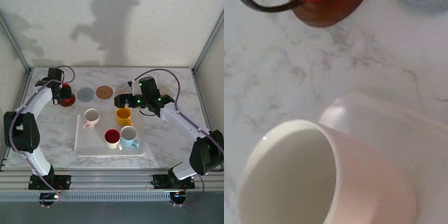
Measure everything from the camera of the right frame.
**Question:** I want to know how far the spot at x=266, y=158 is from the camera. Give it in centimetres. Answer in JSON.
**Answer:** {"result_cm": 29.4}

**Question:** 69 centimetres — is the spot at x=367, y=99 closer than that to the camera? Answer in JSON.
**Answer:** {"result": true}

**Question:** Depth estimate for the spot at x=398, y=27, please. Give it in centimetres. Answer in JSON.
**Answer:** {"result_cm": 38.8}

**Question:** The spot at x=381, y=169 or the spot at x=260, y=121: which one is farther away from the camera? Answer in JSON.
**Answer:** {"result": "spot at x=260, y=121"}

